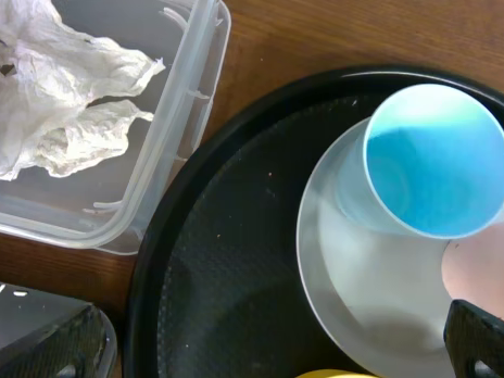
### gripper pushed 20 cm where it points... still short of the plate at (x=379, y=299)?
No.

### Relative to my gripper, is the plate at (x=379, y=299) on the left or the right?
right

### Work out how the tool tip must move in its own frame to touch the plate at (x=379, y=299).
Right: 7.1 cm, then down: 9.9 cm, then forward: 11.7 cm.

